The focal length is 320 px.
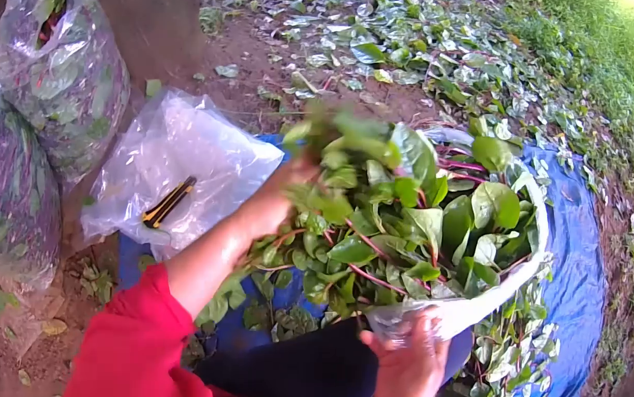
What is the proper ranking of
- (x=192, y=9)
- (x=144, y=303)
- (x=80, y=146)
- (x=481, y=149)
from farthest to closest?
(x=192, y=9), (x=80, y=146), (x=481, y=149), (x=144, y=303)

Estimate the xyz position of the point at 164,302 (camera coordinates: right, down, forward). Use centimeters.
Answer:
(-15.0, 10.2, 27.8)

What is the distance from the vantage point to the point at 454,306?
0.296 meters

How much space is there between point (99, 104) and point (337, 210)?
52.5cm

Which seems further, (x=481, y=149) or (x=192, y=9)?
(x=192, y=9)

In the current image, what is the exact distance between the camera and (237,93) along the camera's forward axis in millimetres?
811

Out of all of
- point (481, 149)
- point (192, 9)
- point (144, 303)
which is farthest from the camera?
point (192, 9)

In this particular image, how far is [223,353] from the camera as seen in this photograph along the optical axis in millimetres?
648

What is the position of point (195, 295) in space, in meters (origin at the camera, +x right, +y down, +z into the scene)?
(-0.128, 0.103, 0.311)

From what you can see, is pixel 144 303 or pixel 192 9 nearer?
pixel 144 303

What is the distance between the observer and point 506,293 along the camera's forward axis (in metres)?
0.313

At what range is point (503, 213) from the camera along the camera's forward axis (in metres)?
0.345

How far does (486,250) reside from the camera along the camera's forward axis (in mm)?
361

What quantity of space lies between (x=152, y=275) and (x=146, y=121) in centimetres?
47.6

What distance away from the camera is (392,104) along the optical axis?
93.9 cm

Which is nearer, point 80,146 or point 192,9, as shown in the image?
point 80,146

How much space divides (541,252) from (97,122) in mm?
822

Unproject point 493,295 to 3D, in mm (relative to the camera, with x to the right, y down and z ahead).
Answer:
(202, 105, 308)

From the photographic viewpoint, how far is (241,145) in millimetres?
622

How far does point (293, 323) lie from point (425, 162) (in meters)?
0.518

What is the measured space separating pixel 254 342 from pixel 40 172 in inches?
24.23

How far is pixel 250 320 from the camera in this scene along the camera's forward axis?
678mm

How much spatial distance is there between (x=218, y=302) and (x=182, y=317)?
0.069m
